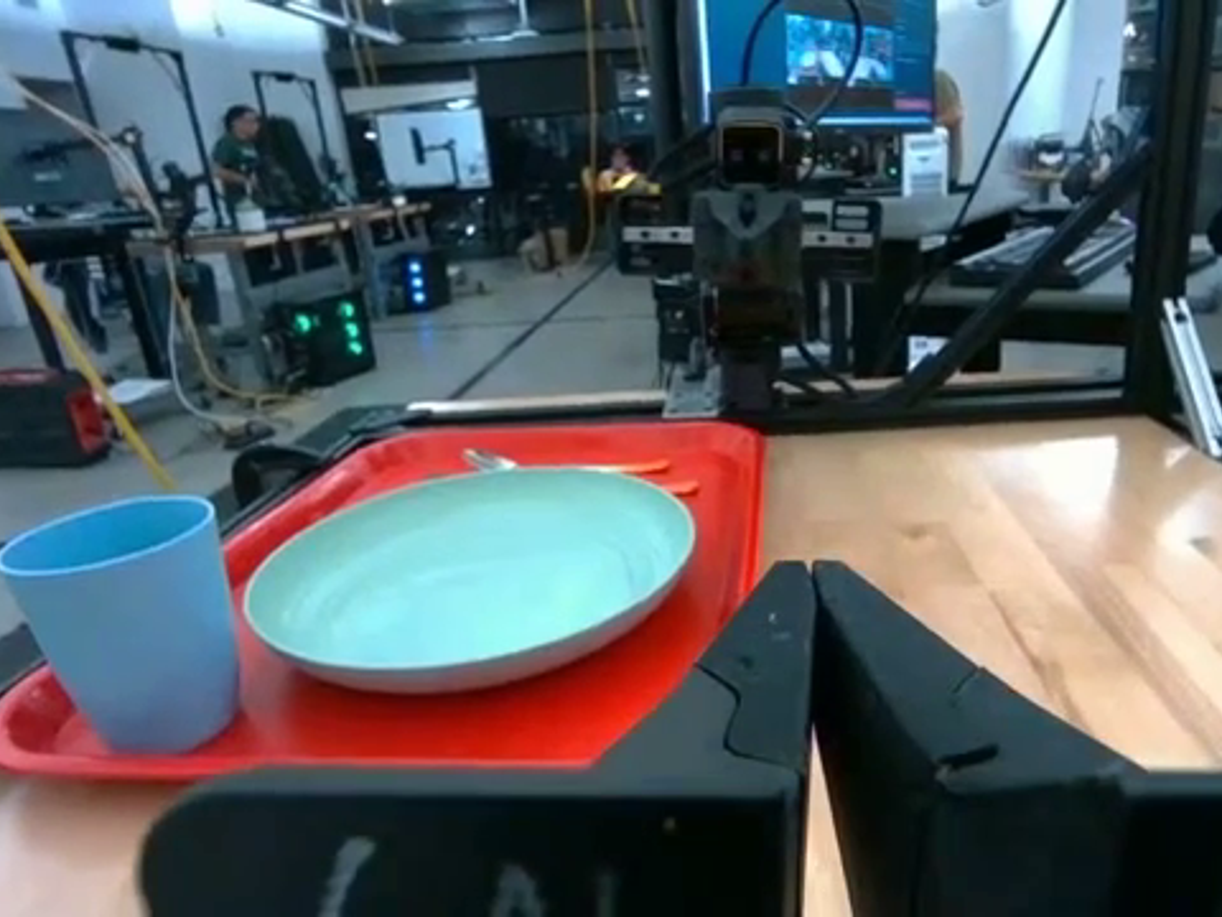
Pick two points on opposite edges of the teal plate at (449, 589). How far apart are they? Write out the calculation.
Actual size ≈ 23.7 cm
Edge pixels: (248, 618), (693, 544)
Apparent size = √((693 − 248)² + (618 − 544)²) = 451 px
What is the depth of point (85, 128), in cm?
360.9
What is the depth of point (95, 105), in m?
4.12
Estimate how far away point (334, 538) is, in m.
0.52
